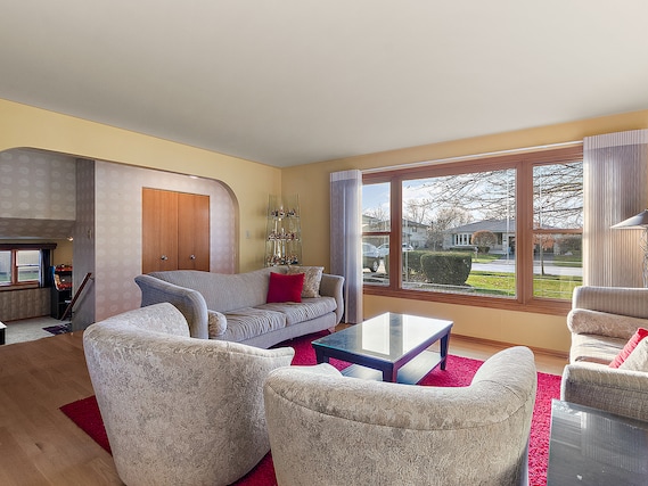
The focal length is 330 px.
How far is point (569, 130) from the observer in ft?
10.9

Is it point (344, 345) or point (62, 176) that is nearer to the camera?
point (344, 345)

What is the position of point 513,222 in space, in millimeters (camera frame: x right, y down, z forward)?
(2140, -233, 3743)

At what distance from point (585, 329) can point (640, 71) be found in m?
1.87

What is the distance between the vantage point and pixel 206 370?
1324mm

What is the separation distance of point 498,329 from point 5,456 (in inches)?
163

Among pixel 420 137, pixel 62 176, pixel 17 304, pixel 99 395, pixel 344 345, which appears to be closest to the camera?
pixel 99 395

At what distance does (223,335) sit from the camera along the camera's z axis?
2.83 m

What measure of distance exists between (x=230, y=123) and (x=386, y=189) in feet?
7.33

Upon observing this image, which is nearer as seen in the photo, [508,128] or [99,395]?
[99,395]

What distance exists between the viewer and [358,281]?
4.51 metres

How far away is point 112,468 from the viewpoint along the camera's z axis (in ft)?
5.72

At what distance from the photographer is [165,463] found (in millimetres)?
1423

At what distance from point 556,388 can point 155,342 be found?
2828 mm

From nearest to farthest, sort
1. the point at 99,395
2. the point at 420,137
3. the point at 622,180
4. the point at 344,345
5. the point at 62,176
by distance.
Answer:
the point at 99,395 → the point at 344,345 → the point at 622,180 → the point at 420,137 → the point at 62,176

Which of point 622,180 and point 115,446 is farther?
point 622,180

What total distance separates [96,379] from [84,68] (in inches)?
83.2

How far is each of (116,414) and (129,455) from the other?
0.65ft

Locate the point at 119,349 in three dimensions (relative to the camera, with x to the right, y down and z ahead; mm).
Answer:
(-831, 434, 1363)

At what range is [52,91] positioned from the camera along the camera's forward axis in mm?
2679

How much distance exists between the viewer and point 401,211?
14.7 feet

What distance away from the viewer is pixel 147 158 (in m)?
3.79

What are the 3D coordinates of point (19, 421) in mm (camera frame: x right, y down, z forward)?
(-1962, 1154, 2177)
